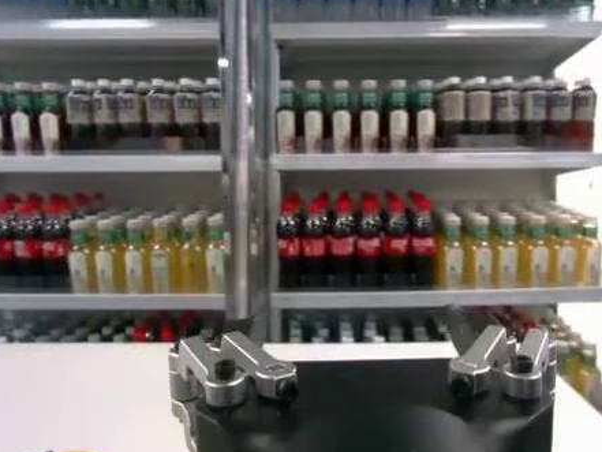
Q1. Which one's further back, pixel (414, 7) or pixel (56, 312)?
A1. Pixel (56, 312).

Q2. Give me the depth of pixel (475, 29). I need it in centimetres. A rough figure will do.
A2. About 111 centimeters.

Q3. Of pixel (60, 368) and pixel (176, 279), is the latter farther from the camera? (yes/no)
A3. Yes.

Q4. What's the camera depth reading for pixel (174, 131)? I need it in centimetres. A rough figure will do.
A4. About 124 centimeters.

